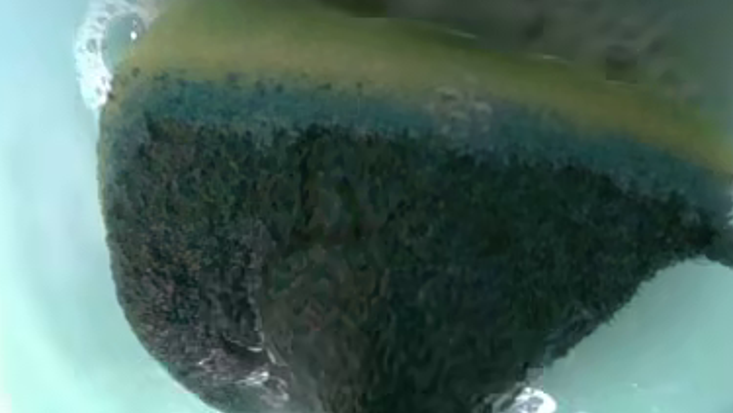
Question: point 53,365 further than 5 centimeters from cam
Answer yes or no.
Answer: Yes.

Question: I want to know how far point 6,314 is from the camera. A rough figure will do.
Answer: About 10 centimeters.

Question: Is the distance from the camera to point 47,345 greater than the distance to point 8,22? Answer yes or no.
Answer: Yes.

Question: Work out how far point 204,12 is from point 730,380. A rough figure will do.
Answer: About 9 centimeters.

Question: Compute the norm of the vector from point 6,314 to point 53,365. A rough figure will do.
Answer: About 1 centimeter.

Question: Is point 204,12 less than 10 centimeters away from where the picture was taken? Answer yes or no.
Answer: Yes.

